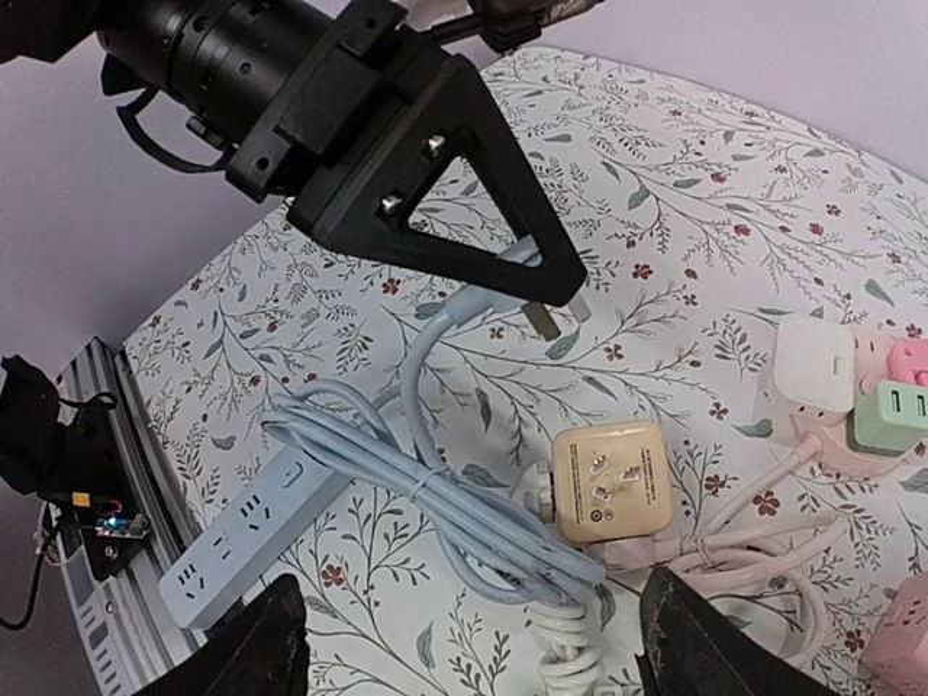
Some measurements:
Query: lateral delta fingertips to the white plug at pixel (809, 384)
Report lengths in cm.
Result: 19.7 centimeters right
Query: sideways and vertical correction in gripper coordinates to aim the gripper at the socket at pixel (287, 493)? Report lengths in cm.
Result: 11.8 centimeters left, 12.8 centimeters down
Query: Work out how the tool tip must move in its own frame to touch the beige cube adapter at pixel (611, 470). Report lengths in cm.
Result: 6.9 centimeters right, 6.2 centimeters down, 11.7 centimeters forward
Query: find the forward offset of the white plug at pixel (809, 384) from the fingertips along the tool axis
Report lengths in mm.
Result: about 141 millimeters
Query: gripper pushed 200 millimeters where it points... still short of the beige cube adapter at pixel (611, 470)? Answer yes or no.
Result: no
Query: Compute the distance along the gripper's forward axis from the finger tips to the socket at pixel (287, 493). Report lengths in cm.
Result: about 17.2 centimeters
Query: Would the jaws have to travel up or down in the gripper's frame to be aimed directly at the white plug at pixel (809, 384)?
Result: down
